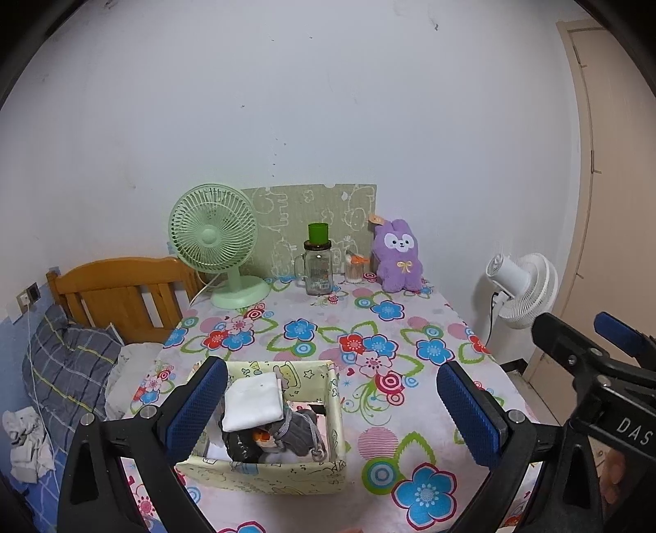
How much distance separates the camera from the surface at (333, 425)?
Approximately 24.1 cm.
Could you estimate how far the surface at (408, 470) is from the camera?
Somewhere near 25.6 cm.
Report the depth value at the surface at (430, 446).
28.4 cm.
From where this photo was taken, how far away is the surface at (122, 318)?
Depth: 77.3 cm.
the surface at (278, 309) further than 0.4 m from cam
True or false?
True.
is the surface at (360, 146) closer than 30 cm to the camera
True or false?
False.
